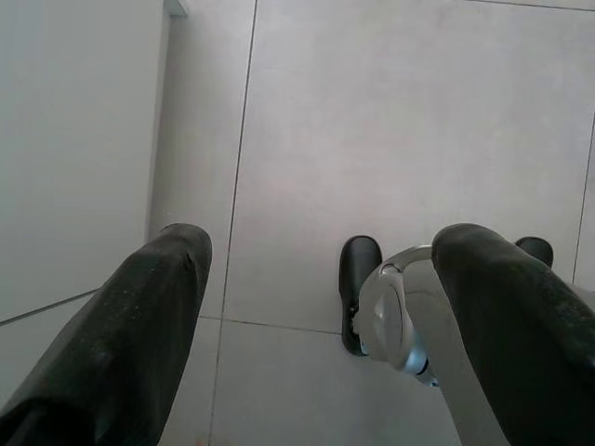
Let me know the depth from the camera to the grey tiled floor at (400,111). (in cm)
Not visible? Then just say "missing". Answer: 62.4 cm
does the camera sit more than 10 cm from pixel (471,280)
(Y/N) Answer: N
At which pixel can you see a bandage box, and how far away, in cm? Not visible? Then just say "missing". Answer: missing
